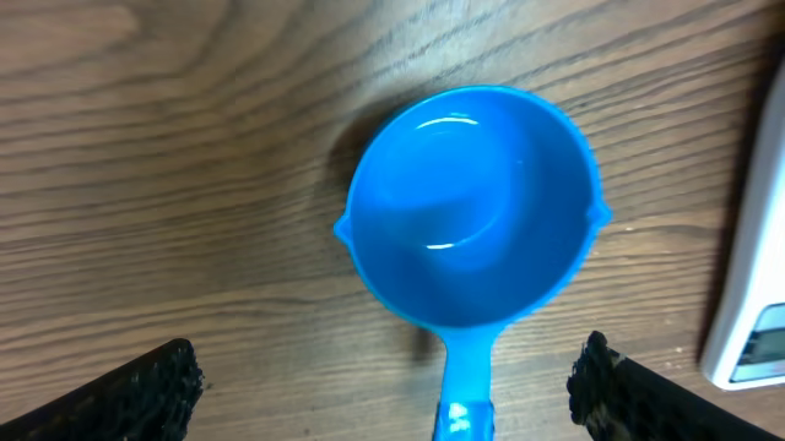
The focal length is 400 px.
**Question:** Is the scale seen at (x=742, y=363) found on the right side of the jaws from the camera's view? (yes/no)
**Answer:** yes

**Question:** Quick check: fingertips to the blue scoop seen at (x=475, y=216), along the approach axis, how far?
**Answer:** 94 mm

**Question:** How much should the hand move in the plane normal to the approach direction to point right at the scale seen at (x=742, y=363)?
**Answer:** right: 184 mm, down: 86 mm

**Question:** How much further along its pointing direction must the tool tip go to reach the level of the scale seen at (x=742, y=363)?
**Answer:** 84 mm

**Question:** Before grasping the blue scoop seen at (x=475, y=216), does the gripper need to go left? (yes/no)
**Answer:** no

